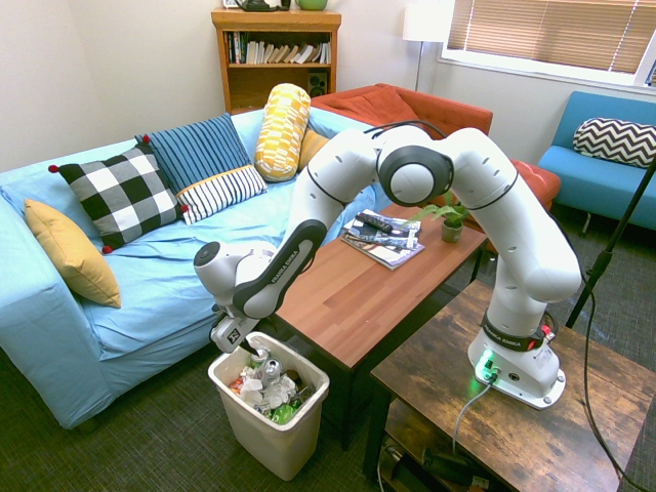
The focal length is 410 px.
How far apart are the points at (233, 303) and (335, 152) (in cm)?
41.9
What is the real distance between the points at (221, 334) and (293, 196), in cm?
37.5
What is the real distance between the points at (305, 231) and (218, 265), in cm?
22.0
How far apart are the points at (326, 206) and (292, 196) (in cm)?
7.6
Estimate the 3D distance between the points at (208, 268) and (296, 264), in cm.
19.6
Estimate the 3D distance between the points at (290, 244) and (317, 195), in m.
0.104
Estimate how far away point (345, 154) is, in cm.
71.4
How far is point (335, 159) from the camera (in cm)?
72.1
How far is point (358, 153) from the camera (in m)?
0.711
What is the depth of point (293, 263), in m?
0.778
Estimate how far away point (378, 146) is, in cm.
72.7
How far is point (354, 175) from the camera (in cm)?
72.8
